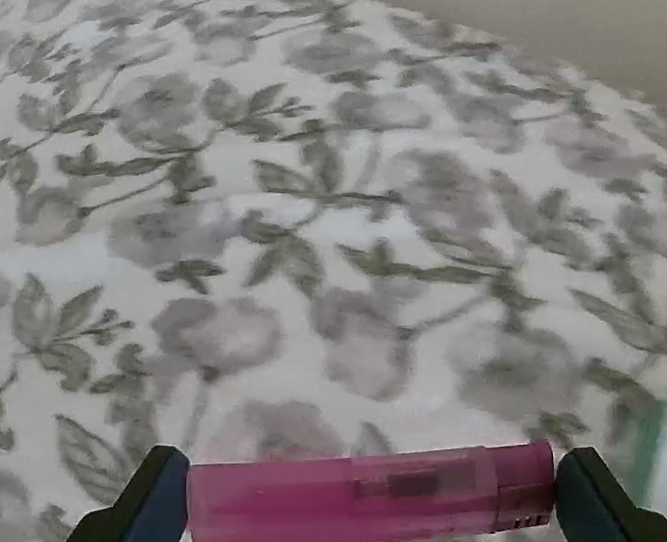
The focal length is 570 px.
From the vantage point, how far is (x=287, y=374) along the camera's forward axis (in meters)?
0.28

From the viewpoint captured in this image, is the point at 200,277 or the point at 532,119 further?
the point at 532,119

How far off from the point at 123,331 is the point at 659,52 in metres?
0.47

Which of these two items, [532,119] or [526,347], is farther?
[532,119]

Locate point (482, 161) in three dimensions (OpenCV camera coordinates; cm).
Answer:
(9.6, -7.2, 36.0)

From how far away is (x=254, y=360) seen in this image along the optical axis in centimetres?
28.0

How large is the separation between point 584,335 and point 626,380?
3.5 cm

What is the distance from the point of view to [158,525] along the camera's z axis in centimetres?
9.3

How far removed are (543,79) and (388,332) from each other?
0.858 feet

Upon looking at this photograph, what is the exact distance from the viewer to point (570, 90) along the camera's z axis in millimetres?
411

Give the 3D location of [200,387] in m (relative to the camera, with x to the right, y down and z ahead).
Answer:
(-0.066, 0.057, 0.271)

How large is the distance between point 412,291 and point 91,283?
17.8cm

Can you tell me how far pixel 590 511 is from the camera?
0.09 metres

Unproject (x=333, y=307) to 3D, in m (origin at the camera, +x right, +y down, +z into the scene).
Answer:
(0.000, 0.019, 0.298)

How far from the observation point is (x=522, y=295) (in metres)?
0.31

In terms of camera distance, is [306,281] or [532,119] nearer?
[306,281]

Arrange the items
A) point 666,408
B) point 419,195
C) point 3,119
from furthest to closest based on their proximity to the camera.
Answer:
1. point 3,119
2. point 419,195
3. point 666,408

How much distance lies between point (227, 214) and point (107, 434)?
139mm

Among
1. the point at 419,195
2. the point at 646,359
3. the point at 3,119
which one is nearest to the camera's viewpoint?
the point at 646,359

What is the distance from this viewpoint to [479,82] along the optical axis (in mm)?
405

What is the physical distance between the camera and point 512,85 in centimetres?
40.7

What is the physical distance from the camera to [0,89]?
0.39 m

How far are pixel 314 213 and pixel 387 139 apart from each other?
0.264 feet
